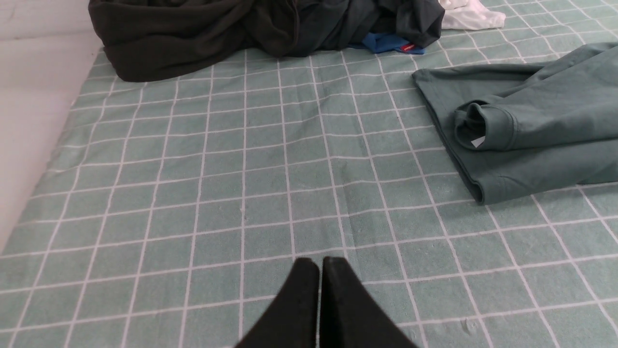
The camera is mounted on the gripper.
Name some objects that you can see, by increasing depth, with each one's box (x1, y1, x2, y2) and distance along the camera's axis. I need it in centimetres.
- black cloth: [88, 0, 298, 82], 60.0 cm
- black cloth: [290, 0, 445, 57], 62.0 cm
- blue cloth: [350, 33, 425, 55], 63.3 cm
- white cloth: [439, 0, 506, 30], 67.1 cm

